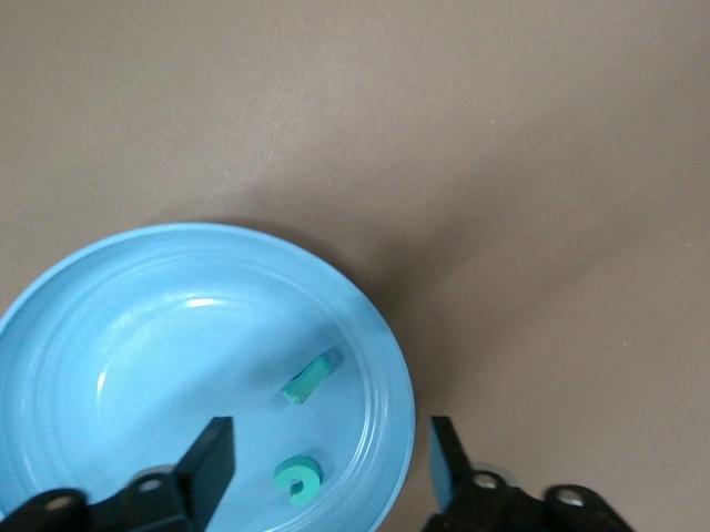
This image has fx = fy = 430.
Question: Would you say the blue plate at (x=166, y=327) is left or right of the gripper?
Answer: Left.

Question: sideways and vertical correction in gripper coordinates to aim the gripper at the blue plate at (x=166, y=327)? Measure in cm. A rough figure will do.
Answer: Left 8 cm, up 3 cm.

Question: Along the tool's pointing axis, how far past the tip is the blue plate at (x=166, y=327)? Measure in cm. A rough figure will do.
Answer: 4 cm.

